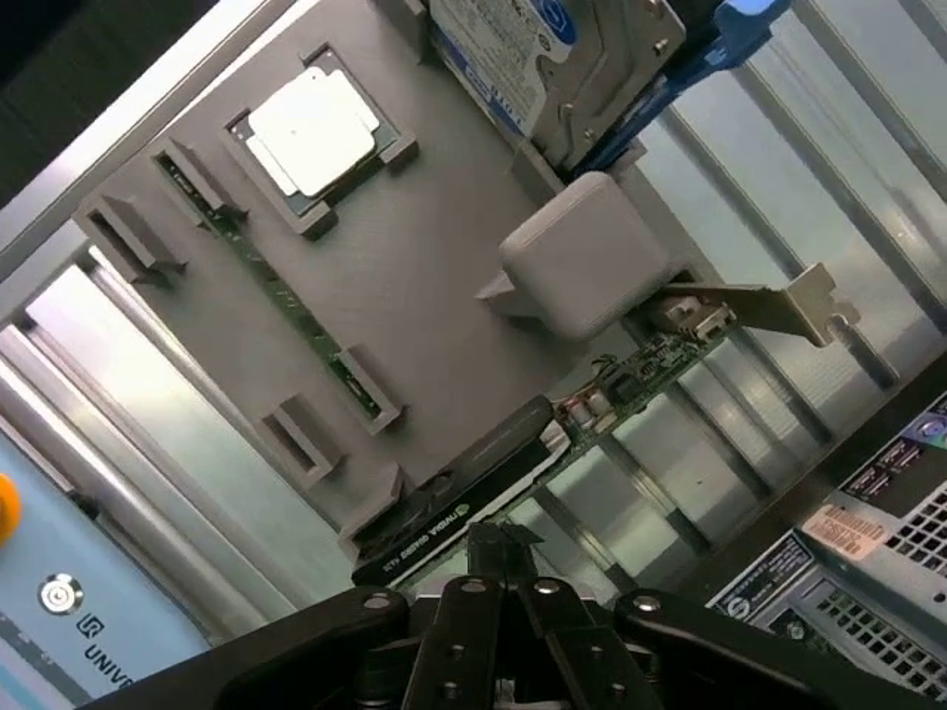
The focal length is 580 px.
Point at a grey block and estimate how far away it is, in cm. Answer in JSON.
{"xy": [582, 255], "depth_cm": 12.4}
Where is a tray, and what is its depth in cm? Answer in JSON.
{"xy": [429, 355], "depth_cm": 26.4}
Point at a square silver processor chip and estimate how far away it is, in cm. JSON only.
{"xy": [320, 129], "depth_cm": 24.0}
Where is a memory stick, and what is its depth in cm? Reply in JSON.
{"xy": [283, 289], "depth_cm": 25.0}
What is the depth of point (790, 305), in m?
0.149
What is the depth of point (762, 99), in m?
0.268
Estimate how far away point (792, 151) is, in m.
0.270
